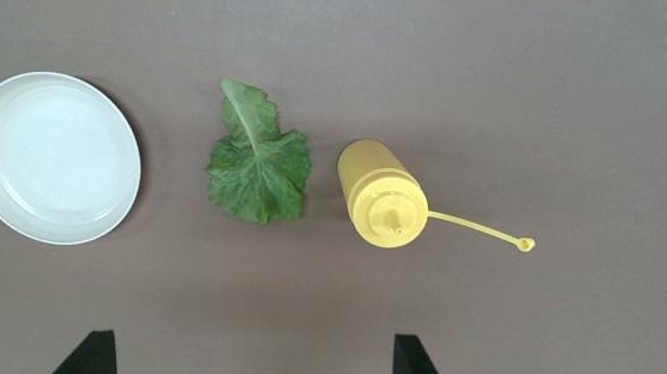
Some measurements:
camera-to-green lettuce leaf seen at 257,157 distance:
0.526 m
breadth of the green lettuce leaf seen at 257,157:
0.110 m
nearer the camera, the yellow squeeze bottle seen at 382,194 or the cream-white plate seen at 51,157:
the yellow squeeze bottle
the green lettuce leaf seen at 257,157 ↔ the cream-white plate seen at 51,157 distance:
0.243 m
